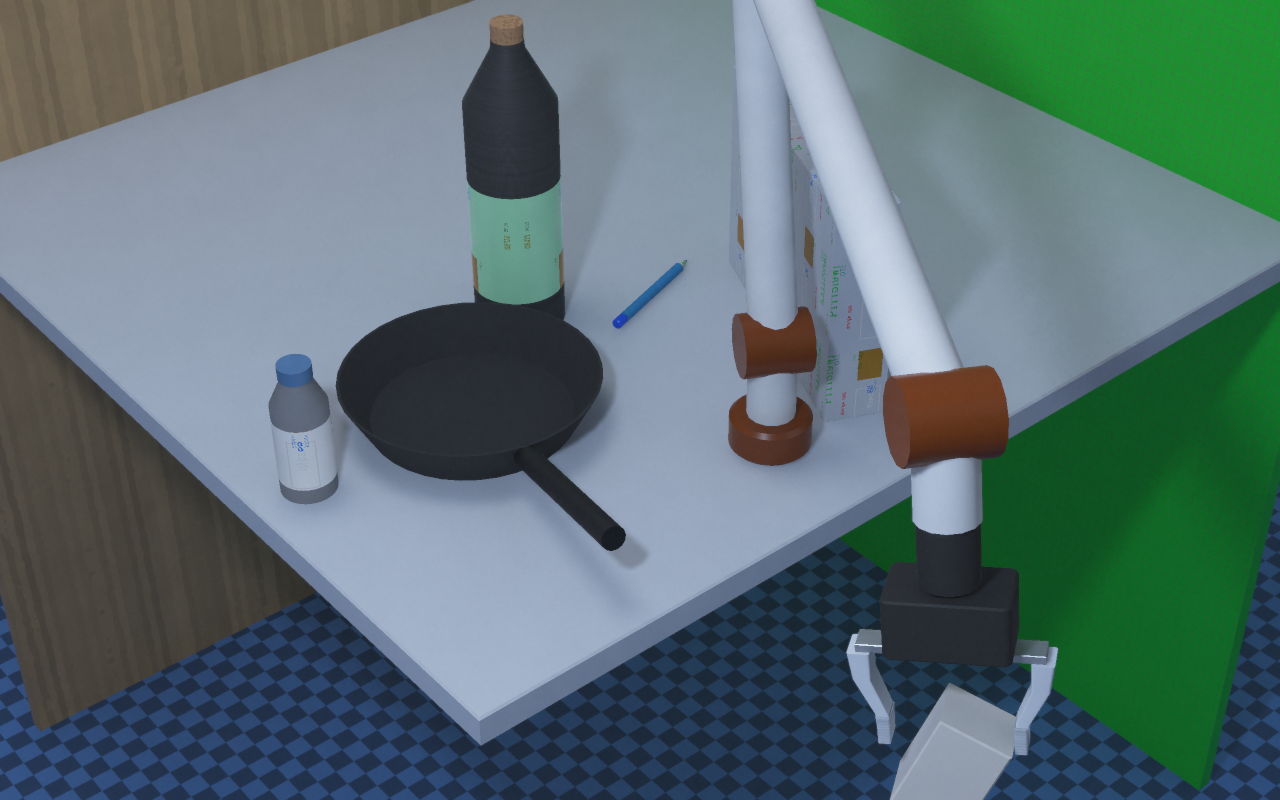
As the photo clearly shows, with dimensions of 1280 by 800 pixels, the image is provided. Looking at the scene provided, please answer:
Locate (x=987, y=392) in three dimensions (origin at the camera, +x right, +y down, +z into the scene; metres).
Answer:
(0.208, -0.004, 1.190)

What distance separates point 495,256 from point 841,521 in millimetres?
420

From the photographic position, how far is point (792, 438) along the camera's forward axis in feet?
5.68

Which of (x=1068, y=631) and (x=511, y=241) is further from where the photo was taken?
(x=1068, y=631)

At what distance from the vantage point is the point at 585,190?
2141mm

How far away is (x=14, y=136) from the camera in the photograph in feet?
7.20

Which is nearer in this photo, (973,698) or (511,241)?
(973,698)

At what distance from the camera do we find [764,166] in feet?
5.39

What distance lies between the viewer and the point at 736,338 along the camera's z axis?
171.4cm

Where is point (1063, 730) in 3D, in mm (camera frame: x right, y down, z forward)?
(557, 434, 2609)

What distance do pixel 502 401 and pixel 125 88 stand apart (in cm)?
72.7

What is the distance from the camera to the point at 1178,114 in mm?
2129

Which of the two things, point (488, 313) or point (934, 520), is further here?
point (488, 313)

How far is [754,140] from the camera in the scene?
163.7 cm

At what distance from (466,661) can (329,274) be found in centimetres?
59.2

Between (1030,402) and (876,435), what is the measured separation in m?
0.15

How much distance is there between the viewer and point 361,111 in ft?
7.51

